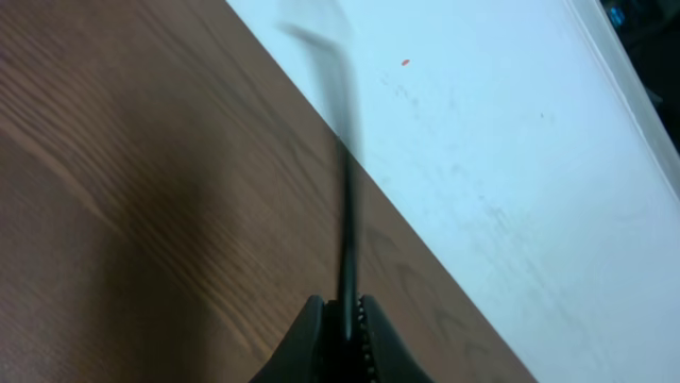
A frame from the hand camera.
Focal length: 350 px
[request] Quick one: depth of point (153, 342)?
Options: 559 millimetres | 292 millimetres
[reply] 292 millimetres
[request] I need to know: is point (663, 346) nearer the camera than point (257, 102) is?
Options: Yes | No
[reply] No
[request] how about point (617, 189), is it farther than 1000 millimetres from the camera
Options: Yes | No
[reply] No
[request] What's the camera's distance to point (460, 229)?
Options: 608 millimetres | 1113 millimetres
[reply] 608 millimetres
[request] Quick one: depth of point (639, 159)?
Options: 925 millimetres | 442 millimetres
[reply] 442 millimetres
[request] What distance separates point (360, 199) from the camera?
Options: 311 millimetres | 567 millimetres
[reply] 567 millimetres
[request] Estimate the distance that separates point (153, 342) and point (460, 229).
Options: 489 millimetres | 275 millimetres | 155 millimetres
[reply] 489 millimetres
